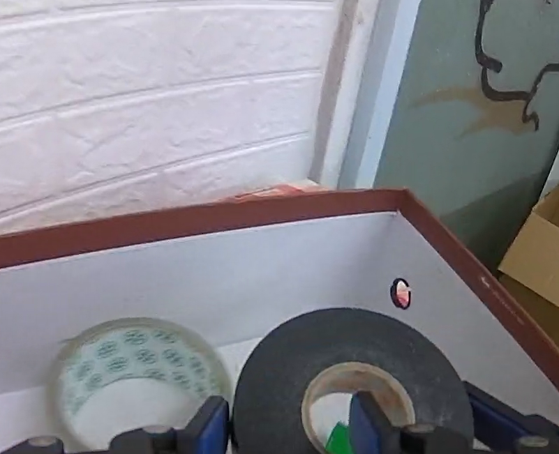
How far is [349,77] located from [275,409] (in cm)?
46.4

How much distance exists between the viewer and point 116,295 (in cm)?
24.4

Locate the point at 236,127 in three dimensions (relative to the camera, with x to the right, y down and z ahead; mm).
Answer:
(-41, -96, 495)

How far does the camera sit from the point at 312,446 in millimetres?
133

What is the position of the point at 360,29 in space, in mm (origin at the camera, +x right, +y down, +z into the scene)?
(83, -209, 516)

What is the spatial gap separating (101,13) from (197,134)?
0.500 ft

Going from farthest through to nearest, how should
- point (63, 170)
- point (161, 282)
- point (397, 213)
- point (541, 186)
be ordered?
point (541, 186) → point (63, 170) → point (397, 213) → point (161, 282)

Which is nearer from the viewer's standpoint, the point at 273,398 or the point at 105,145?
the point at 273,398

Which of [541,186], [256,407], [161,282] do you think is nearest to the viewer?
[256,407]

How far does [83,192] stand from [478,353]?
0.323m

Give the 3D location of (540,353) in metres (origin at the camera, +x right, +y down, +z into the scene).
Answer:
(0.122, 0.057, 0.216)

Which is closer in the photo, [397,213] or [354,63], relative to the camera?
[397,213]

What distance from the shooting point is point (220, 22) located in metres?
0.422

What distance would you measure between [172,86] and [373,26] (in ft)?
0.775

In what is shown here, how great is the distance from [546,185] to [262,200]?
1228 millimetres

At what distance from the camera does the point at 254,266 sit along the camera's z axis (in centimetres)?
27.6

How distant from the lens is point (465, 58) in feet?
2.236

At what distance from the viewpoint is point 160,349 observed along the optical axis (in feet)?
0.843

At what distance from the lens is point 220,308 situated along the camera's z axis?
28.3 cm

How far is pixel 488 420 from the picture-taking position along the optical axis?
150mm

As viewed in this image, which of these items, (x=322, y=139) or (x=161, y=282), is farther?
(x=322, y=139)

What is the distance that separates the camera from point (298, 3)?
468 millimetres

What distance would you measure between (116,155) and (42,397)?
0.732 ft
